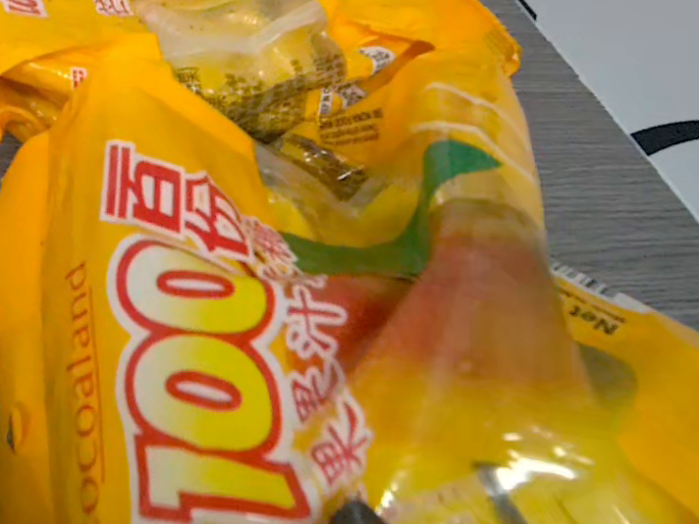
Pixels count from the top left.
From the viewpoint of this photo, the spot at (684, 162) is 39 centimeters away.
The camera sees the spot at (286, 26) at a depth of 19 centimeters.
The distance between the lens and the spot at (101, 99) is 13 centimeters.
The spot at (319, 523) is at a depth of 10 centimeters.
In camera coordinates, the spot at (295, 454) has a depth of 10 centimeters.
